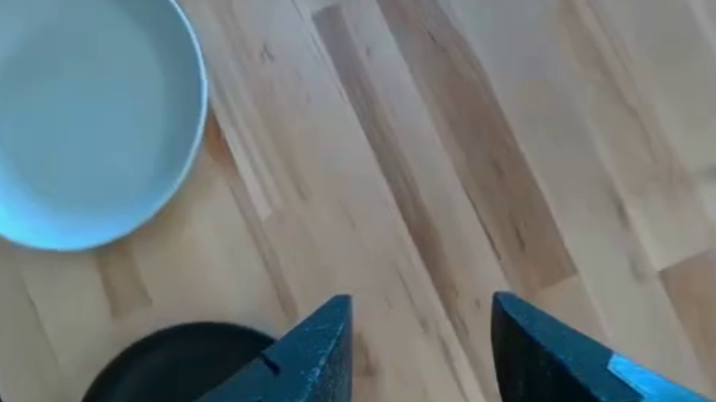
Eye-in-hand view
<question>Moving sideways, through which edge could the black plate @ (175, 366) leave the frame after the shorter trip: right or left?
Options: right | left</question>
<answer>left</answer>
<question>Which side edge, right or left, could the black plate @ (175, 366) reach only after the longer sideways trip?
Options: left | right</question>
<answer>right</answer>
